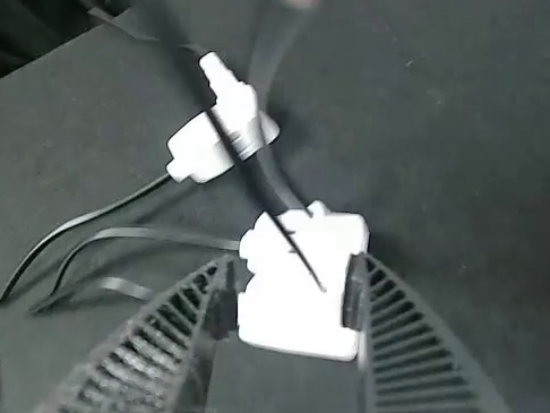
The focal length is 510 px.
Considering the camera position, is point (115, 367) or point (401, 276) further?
point (401, 276)

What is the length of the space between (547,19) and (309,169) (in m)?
0.128

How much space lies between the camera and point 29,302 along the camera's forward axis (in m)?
0.279

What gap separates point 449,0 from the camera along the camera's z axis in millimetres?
254

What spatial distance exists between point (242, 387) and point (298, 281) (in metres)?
0.059

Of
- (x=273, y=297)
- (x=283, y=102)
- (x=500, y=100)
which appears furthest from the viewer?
(x=283, y=102)

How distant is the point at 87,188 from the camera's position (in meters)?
0.292

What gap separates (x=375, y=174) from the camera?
23.7cm

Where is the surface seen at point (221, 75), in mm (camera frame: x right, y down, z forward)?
(-29, -72, 281)

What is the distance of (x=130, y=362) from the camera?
0.094 metres

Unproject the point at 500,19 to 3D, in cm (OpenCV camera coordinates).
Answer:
(10.6, -8.8, 24.4)

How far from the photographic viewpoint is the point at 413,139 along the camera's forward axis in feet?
0.778

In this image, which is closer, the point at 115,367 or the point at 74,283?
the point at 115,367

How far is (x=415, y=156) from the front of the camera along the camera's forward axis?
9.21 inches

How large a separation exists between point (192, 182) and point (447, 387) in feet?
0.658

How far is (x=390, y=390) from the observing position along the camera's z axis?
8.9 cm

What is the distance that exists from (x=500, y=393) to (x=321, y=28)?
193mm

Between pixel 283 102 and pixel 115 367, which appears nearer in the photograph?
pixel 115 367

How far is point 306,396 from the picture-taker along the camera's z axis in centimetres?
21.4

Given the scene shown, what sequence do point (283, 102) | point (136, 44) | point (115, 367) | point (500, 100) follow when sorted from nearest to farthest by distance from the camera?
point (115, 367) < point (500, 100) < point (283, 102) < point (136, 44)

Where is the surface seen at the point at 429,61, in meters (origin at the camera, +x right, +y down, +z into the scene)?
(0.074, -0.069, 0.247)

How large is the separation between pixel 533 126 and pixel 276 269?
12.6 cm

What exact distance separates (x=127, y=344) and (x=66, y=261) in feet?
0.641
